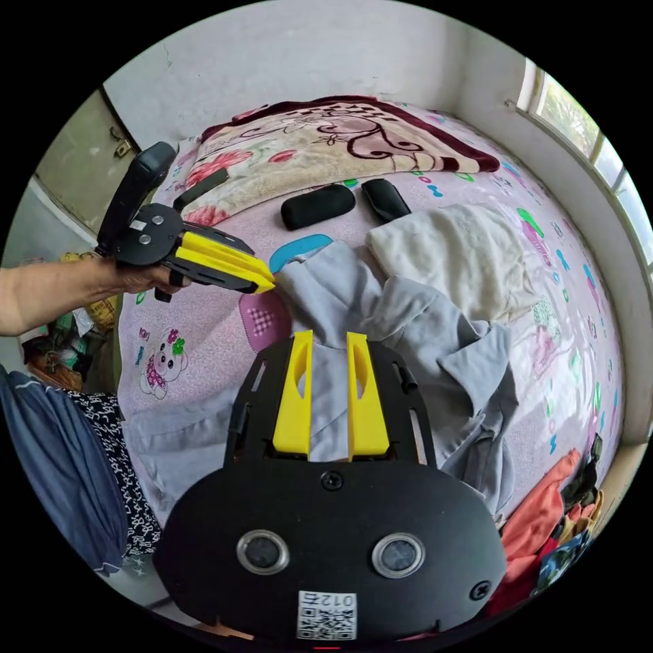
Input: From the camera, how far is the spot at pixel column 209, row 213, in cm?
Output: 34.6
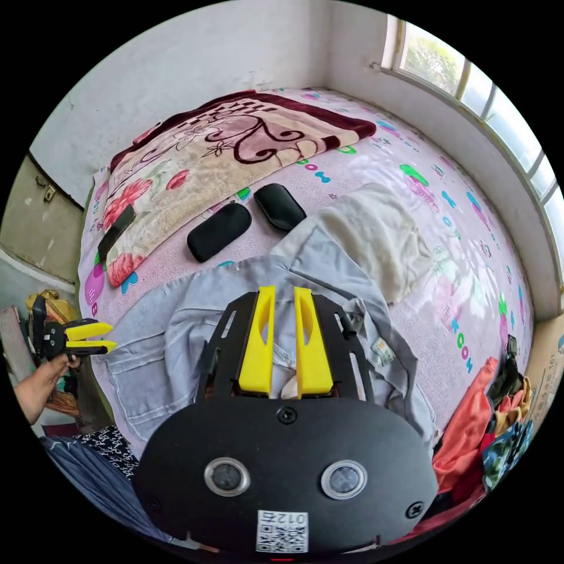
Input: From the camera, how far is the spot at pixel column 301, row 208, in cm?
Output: 36.2
